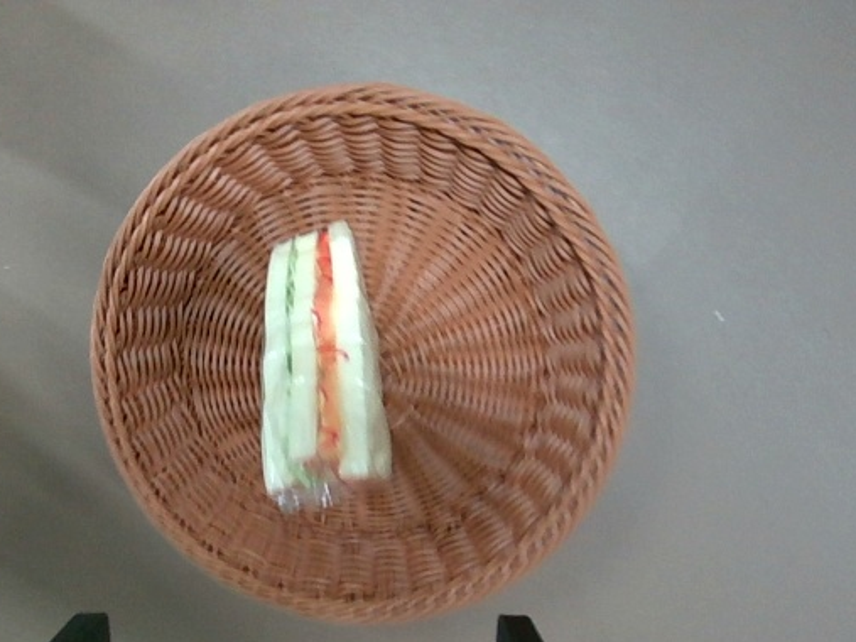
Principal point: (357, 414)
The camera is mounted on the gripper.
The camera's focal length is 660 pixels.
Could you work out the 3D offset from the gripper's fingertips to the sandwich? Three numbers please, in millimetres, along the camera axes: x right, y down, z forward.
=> (-4, -73, 153)
